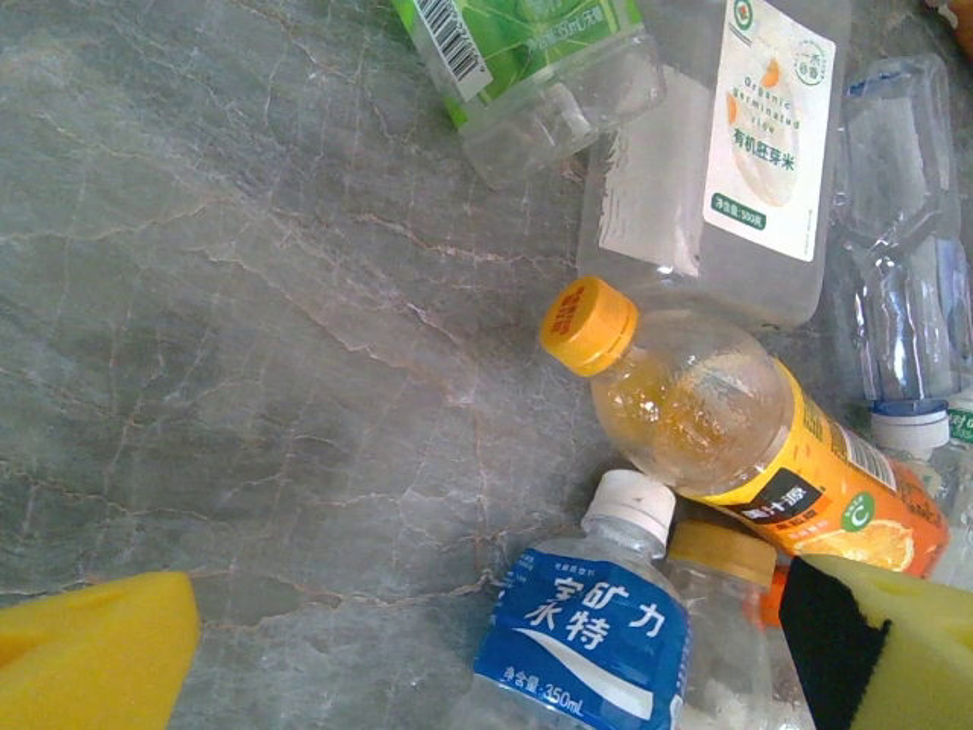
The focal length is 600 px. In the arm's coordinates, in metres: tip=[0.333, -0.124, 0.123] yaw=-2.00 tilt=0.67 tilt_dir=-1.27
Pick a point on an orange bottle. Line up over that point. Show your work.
Orange bottle: at (730, 434)
Going straight down, the gripper lands at: (312, 471)
Error right in the picture ≈ 0.125 m
Error up in the picture ≈ 0.009 m
Picture right, in the arm's axes = (cos(yaw), sin(yaw)) = (cos(-2.00), sin(-2.00)) = (-0.416, -0.909)
Picture up, in the arm's axes = (-sin(yaw), cos(yaw)) = (0.909, -0.416)
Move = error right × picture right + error up × picture up = 0.125 × (-0.416, -0.909) + 0.009 × (0.909, -0.416) = (-0.044, -0.117) m
Target = tip + move = (0.333, -0.124) + (-0.044, -0.117) = (0.289, -0.241) m
Length of the move = √((-0.044)² + (-0.117)²) = 0.125 m
Already lined up (within 0.02 m)? 0.125 ≥ 0.02, so no
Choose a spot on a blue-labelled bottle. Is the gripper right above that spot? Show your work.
Blue-labelled bottle: at (586, 630)
Going straight down, the gripper lands at: (312, 471)
Error right in the picture ≈ 0.069 m
Error up in the picture ≈ -0.048 m
Picture right, in the arm's axes = (cos(yaw), sin(yaw)) = (cos(-2.00), sin(-2.00)) = (-0.416, -0.909)
Picture up, in the arm's axes = (-sin(yaw), cos(yaw)) = (0.909, -0.416)
Move = error right × picture right + error up × picture up = 0.069 × (-0.416, -0.909) + (-0.048) × (0.909, -0.416) = (-0.072, -0.043) m
Target = tip + move = (0.333, -0.124) + (-0.072, -0.043) = (0.261, -0.167) m
Length of the move = √((-0.072)² + (-0.043)²) = 0.084 m
Lined up (within 0.02 m)? 0.084 ≥ 0.02, so no
